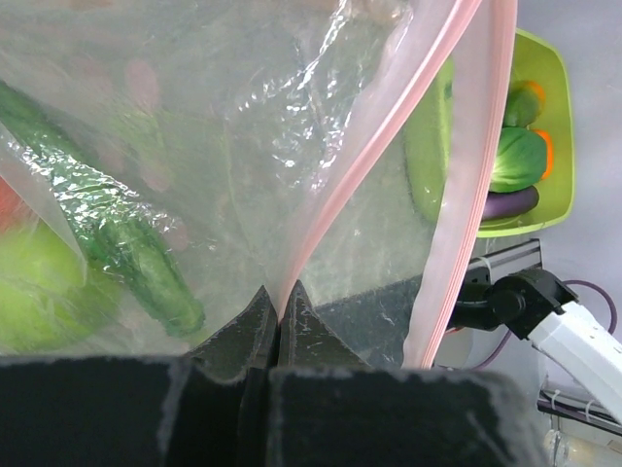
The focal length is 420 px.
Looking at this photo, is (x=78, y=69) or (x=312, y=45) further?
(x=312, y=45)

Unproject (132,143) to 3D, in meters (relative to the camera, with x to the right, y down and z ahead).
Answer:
(-0.152, -0.077, 0.355)

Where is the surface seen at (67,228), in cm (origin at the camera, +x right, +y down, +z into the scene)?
(-17.1, -0.4, 29.0)

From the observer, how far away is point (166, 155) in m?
0.37

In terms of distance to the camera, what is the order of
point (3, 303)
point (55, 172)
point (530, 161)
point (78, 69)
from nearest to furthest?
point (3, 303) → point (55, 172) → point (78, 69) → point (530, 161)

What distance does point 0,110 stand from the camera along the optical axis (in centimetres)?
29.6

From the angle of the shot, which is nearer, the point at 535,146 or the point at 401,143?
the point at 401,143

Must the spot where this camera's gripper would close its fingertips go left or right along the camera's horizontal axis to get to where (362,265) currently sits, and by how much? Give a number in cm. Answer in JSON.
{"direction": "right", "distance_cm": 7.1}

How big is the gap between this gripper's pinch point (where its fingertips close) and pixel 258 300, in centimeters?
3.2

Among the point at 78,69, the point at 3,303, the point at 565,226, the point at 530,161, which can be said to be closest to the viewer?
the point at 3,303

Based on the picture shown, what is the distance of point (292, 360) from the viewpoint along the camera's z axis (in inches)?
3.07

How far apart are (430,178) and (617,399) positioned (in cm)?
31.2

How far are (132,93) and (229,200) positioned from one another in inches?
4.92

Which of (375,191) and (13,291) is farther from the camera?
(375,191)

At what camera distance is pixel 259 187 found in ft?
1.33

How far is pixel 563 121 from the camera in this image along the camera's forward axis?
0.69 metres

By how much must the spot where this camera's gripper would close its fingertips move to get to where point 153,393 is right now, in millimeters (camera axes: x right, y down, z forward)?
(-4, -6, -117)

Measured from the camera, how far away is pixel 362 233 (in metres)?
0.51

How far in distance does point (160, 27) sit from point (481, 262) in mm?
548

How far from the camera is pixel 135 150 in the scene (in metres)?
0.35

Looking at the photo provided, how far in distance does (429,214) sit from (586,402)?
486 mm

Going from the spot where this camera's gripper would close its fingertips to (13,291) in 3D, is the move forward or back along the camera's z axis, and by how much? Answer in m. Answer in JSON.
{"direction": "forward", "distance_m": 0.123}

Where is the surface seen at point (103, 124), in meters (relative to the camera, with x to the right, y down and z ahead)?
(-0.172, -0.091, 0.344)

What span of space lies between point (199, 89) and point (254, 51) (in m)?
0.07

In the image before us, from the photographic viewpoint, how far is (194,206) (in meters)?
0.39

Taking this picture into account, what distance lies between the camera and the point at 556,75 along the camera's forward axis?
68.0 centimetres
